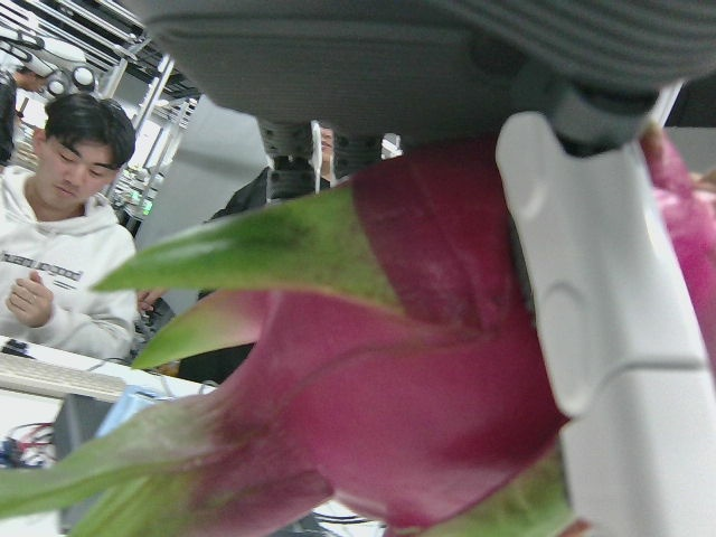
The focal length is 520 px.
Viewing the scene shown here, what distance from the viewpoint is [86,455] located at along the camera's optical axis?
0.12 metres

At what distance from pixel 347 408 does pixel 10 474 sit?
8.8 cm

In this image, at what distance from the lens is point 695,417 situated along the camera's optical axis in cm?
6.2

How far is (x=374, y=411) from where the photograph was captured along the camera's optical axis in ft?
0.34

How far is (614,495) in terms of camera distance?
0.06 m

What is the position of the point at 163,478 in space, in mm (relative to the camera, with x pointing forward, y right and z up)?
(115, -44, -47)

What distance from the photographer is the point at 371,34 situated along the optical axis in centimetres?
7.4

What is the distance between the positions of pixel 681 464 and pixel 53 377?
100.9cm

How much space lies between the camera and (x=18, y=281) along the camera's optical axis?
1.04 m

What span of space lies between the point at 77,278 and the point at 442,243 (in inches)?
48.49

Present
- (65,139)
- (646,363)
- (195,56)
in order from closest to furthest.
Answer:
(646,363) < (195,56) < (65,139)

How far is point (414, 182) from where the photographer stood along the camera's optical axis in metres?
0.10

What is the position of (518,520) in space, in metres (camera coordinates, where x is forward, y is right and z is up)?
(0.089, 0.027, -0.044)

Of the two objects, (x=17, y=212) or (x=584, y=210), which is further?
(x=17, y=212)

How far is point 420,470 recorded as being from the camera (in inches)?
4.18

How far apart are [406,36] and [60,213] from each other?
1.26m

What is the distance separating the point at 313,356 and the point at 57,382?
92.7 centimetres

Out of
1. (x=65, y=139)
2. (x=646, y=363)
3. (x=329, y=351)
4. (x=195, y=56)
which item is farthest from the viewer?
(x=65, y=139)

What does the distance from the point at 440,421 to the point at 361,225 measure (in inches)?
1.61

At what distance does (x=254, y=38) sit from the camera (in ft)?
0.26

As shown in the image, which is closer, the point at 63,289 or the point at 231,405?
the point at 231,405

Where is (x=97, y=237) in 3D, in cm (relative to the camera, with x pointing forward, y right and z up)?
(119.7, -60.7, 6.6)

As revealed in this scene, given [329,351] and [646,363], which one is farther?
[329,351]
